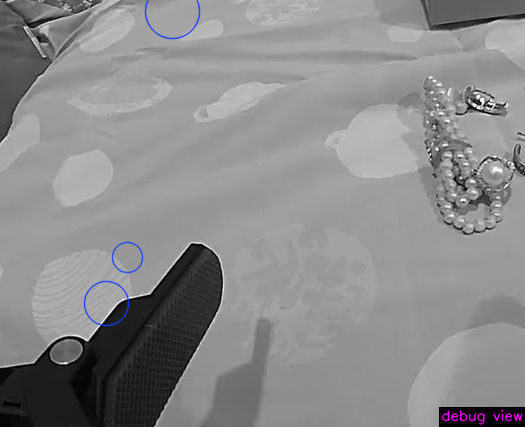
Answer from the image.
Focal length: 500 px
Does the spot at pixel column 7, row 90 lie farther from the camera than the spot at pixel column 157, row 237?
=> Yes
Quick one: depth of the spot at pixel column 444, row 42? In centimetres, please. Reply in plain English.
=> Along the camera's viewing axis, the spot at pixel column 444, row 42 is 22.0 cm out.
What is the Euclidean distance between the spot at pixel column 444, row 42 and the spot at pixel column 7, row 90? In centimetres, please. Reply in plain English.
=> The distance from the spot at pixel column 444, row 42 to the spot at pixel column 7, row 90 is 43.9 cm.
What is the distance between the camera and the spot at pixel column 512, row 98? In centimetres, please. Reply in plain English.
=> The distance between the lens and the spot at pixel column 512, row 98 is 18.4 cm.
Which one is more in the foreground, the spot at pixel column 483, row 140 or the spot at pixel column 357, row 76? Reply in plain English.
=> Of the spot at pixel column 483, row 140 and the spot at pixel column 357, row 76, the lower depth value goes to the spot at pixel column 483, row 140.
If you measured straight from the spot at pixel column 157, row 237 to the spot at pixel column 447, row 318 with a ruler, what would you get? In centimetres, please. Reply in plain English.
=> The segment joining the spot at pixel column 157, row 237 and the spot at pixel column 447, row 318 has a length of 11.5 cm.
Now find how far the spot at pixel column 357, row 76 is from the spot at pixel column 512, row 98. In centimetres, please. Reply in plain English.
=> The segment joining the spot at pixel column 512, row 98 and the spot at pixel column 357, row 76 has a length of 7.3 cm.
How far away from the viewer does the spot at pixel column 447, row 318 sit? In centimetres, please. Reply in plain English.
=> In camera coordinates, the spot at pixel column 447, row 318 has a depth of 14.2 cm.
